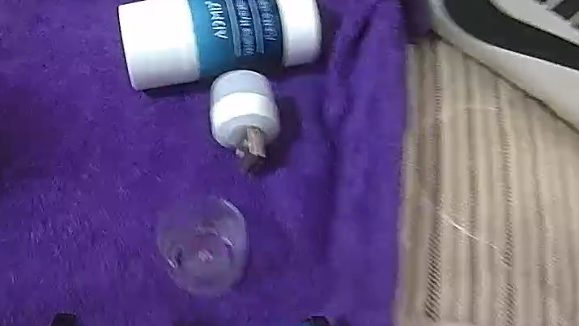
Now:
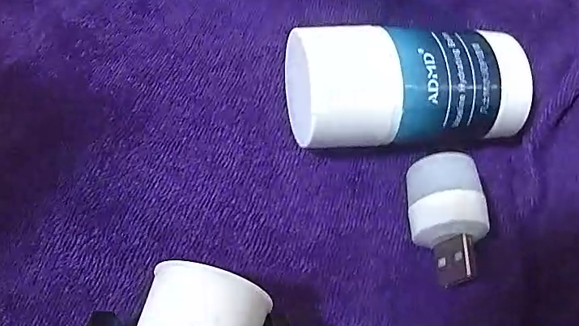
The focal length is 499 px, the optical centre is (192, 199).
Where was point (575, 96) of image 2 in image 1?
[367, 17]
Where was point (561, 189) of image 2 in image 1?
[360, 94]
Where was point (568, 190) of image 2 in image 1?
[364, 93]
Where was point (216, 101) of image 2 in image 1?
[82, 73]
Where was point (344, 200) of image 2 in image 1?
[171, 124]
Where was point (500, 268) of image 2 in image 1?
[302, 159]
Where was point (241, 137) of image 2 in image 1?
[97, 94]
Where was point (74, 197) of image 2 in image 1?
out of view
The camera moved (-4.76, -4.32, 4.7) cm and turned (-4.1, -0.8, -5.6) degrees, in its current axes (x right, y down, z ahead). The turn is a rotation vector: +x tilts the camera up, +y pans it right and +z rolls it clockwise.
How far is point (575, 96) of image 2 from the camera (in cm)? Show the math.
In image 1: (367, 17)
Lens distortion: too large to triangulate
Depth: about 12.7 cm
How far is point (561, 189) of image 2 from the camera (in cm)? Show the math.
In image 1: (360, 94)
Lens distortion: too large to triangulate
Depth: about 12.6 cm
